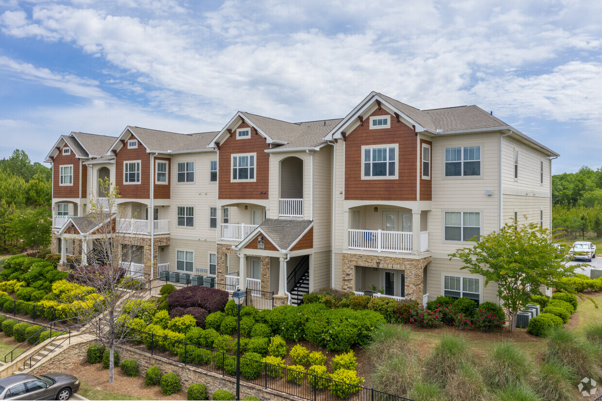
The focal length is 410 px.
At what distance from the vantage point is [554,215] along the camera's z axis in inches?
2510

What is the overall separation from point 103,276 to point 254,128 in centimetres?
1196

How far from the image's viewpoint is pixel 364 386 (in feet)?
45.6

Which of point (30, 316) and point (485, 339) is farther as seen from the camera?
point (30, 316)

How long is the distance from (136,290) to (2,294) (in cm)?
1116

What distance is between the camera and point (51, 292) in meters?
27.5

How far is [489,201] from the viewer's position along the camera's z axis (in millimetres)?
19984

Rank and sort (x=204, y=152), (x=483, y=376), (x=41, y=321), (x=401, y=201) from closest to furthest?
(x=483, y=376) < (x=401, y=201) < (x=41, y=321) < (x=204, y=152)

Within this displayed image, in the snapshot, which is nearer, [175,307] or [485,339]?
[485,339]

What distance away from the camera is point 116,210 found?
32.1 metres

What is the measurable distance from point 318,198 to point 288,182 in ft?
10.7

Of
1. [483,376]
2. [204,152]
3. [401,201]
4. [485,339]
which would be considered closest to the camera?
[483,376]

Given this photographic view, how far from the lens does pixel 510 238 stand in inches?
684

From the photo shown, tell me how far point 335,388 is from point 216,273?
52.1ft

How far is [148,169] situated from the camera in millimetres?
30922

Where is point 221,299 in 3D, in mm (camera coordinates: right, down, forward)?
(-4211, 5242, 21984)

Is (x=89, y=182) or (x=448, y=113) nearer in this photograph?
(x=448, y=113)

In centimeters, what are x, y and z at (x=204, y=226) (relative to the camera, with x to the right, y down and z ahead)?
(-703, 190, 3023)

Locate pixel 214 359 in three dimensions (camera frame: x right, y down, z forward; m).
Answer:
(-3.44, 6.37, 16.56)

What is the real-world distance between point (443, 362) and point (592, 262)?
39209 mm

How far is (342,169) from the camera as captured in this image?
23000mm

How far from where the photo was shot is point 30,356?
2039 cm

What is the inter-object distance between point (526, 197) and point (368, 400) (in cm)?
1670
